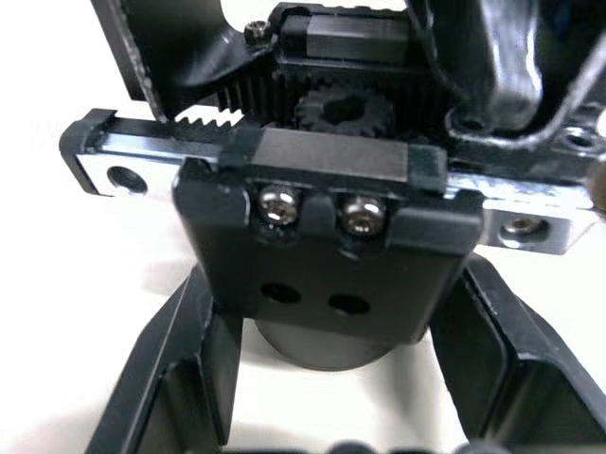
Could you figure out which of pixel (419, 400) and pixel (176, 166) is farther away?
1) pixel (419, 400)
2) pixel (176, 166)
Answer: 1)
Between pixel (19, 436) and pixel (321, 188), which is at greater depth?
1) pixel (321, 188)
2) pixel (19, 436)
Answer: 2)
pixel (306, 380) vs pixel (347, 94), which is further away
1) pixel (306, 380)
2) pixel (347, 94)
Answer: 1)
What's the z-distance of pixel (173, 311) from the camera?
1) 4 inches
2) 3 inches
Answer: 2)
Work out how far pixel (173, 311) is from pixel (176, 166). A rough figure will do.
Answer: 1 inch
